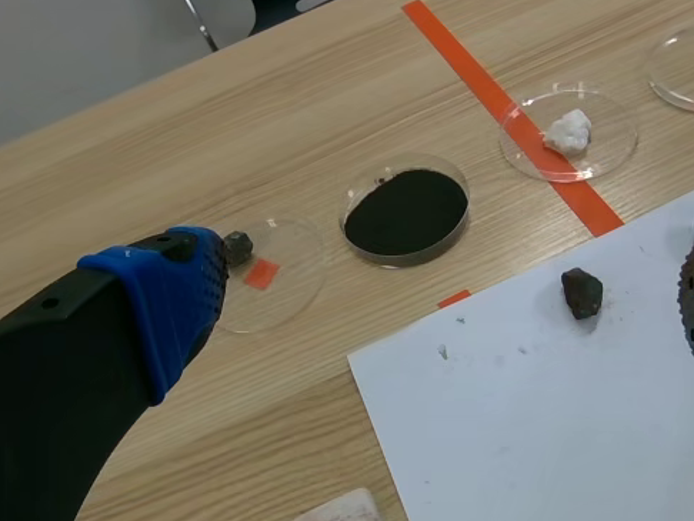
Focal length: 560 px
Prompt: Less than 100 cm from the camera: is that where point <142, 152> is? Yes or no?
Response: yes

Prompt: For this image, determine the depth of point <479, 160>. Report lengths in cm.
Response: I'd say 38.4 cm.

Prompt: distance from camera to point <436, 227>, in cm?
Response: About 35.6 cm from the camera.

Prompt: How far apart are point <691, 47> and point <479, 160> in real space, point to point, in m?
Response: About 0.181 m apart.

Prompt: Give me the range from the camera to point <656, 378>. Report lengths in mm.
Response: 266 mm or so.

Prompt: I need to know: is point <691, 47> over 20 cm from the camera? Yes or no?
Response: yes

